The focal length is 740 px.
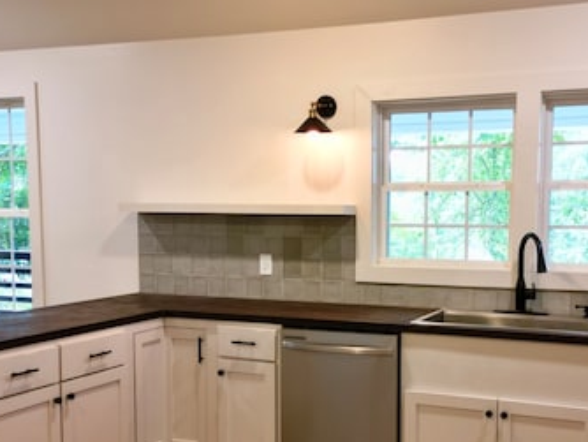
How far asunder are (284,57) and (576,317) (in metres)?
2.06

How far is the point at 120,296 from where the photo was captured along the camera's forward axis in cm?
440

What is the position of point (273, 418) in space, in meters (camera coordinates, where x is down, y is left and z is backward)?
(0.95, 0.10, -3.55)

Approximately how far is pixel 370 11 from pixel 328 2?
0.71 feet

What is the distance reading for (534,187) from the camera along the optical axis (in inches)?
139

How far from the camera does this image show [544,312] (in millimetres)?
3476

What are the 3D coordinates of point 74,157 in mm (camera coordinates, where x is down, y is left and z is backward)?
(-371, 1306, -4692)

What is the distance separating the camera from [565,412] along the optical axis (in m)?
2.94

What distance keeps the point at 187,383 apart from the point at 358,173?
1392 mm

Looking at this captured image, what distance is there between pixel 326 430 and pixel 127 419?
3.08 ft

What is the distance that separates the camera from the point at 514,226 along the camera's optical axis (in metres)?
3.57

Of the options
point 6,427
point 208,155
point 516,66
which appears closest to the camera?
point 6,427

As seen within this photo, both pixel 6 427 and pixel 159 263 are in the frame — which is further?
pixel 159 263

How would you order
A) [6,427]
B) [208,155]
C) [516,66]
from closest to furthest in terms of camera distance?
[6,427]
[516,66]
[208,155]

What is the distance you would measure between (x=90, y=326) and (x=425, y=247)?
1.72 m

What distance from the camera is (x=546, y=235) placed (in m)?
3.58

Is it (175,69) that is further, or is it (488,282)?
(175,69)

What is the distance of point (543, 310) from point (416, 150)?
3.54 feet

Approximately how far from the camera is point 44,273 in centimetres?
478

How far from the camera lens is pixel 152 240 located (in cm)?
450

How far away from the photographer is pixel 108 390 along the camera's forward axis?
3425mm

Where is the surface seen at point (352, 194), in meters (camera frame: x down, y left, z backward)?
(-0.14, -0.32, -3.96)

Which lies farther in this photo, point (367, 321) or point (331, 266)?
point (331, 266)
